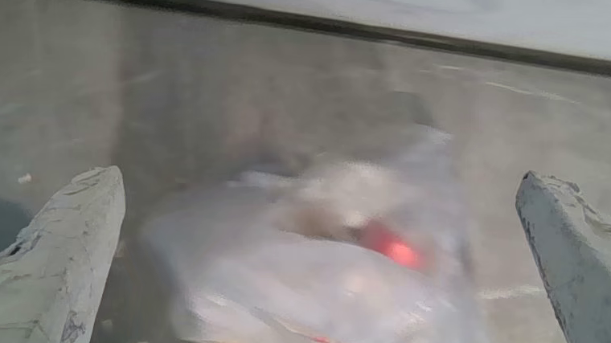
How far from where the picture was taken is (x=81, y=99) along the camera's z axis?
1.818 ft

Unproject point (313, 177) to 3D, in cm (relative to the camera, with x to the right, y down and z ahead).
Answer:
(0.8, 0.8, 55.4)

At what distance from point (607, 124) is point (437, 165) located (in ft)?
0.56

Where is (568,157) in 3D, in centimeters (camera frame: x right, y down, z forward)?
(26.9, -1.3, 54.7)

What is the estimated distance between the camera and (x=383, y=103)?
54.5 centimetres

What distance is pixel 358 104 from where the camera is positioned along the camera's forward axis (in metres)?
0.55

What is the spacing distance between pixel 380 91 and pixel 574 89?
0.19 meters

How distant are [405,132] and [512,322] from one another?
250 millimetres

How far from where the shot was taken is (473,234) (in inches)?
22.24

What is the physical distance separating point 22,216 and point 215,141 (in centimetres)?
24.6

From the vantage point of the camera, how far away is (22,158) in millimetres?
567

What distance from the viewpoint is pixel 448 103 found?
54.3cm

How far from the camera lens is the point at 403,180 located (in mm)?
556

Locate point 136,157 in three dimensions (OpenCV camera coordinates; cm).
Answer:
(-18.6, -1.5, 56.3)

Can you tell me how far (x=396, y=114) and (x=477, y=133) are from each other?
0.09 metres

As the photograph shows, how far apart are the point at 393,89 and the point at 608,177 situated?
24.1 cm

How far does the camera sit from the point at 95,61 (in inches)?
21.54

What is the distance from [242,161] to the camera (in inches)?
22.02
